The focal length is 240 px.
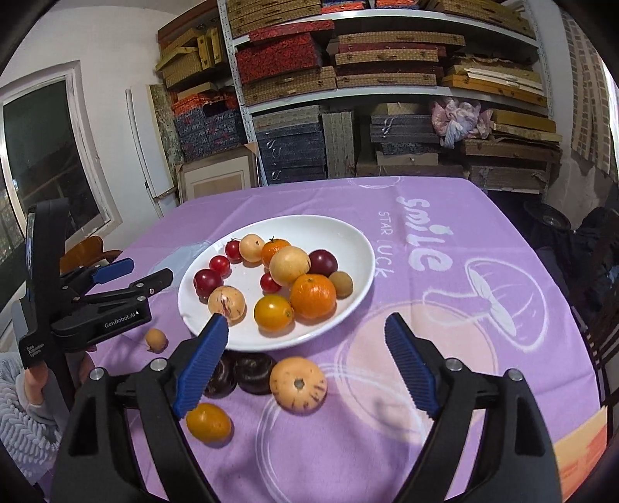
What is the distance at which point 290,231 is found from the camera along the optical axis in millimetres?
396

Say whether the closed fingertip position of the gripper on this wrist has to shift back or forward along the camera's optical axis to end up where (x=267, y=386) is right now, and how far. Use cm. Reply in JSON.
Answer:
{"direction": "forward", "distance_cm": 5.6}

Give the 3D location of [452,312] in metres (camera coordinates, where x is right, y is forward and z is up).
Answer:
(0.167, 0.227, -0.064)

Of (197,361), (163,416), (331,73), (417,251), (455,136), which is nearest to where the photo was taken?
(163,416)

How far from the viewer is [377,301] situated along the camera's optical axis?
0.265m

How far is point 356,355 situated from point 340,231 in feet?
0.627

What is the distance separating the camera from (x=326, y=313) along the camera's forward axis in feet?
0.768

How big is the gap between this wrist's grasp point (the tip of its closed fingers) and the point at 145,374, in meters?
0.089

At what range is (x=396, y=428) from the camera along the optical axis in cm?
14.4

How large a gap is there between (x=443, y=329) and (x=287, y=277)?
0.180 m

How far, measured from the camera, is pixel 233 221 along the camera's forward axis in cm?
53.3

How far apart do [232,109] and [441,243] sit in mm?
1489

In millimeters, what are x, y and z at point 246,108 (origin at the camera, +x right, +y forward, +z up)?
(-352, 1193, 878)

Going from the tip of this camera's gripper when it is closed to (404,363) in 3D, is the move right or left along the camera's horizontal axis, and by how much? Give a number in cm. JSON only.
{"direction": "right", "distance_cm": 4.1}

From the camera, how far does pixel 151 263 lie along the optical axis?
452mm

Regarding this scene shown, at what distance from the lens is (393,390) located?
0.572 feet

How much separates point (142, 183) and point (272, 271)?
60.06 inches

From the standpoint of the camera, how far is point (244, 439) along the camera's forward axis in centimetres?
15.5

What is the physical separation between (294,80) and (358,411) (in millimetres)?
1375

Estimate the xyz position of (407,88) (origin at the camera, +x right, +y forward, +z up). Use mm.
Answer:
(529, 923, 860)

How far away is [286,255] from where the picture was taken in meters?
0.259

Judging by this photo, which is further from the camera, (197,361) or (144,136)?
(144,136)

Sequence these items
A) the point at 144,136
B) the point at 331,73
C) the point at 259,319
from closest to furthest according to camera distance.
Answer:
the point at 259,319, the point at 331,73, the point at 144,136

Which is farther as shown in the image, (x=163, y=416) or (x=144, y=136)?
(x=144, y=136)

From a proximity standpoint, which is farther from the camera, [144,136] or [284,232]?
[144,136]

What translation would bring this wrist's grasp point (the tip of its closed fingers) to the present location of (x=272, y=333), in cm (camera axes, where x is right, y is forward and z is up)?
(-3.6, 11.2, -4.7)

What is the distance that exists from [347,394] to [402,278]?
167 mm
